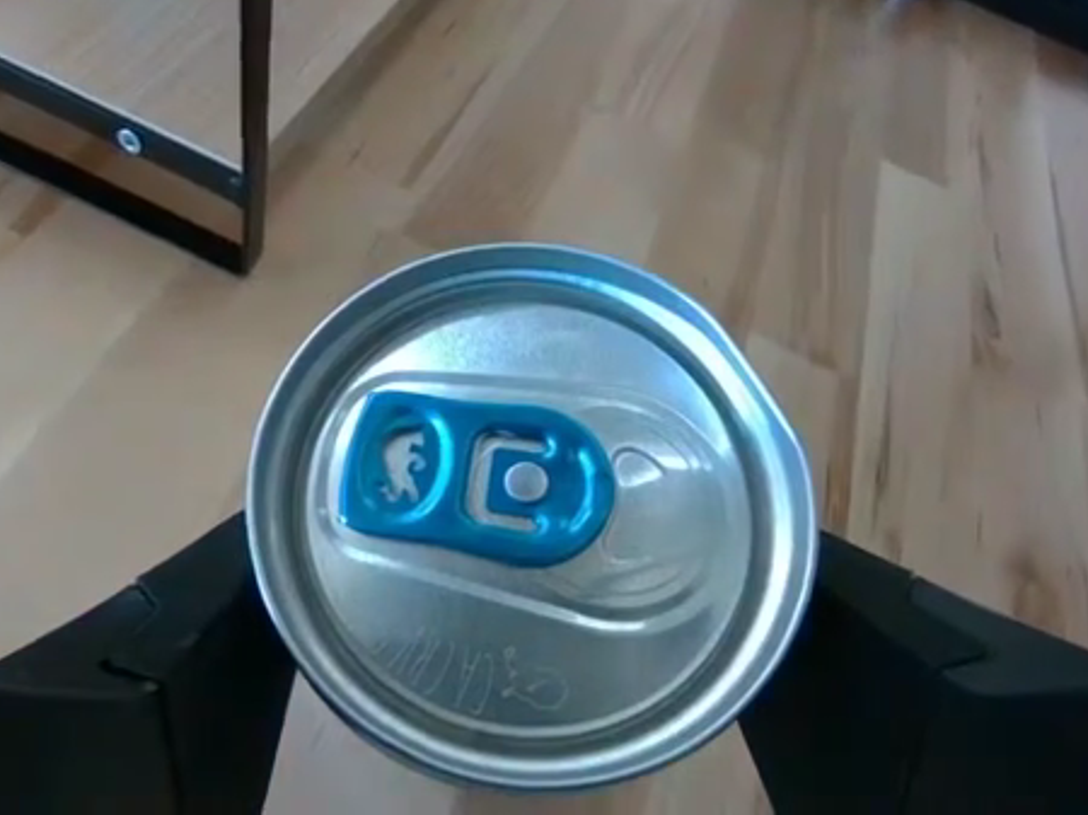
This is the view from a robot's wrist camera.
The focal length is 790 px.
Going by the photo, to move the can at column 535, row 511 to where the black frame rail at column 228, row 182 is, would you go right or left?
left
Does moving the black frame rail at column 228, row 182 to where the can at column 535, row 511 is mean moving it farther from the camera or closer to the camera?
closer
Quick check: is the can at column 535, row 511 less than 4 inches wide? True or false?
true
For the can at column 535, row 511 to reach the black frame rail at column 228, row 182, which vertical direction in the image does it need to move?
up
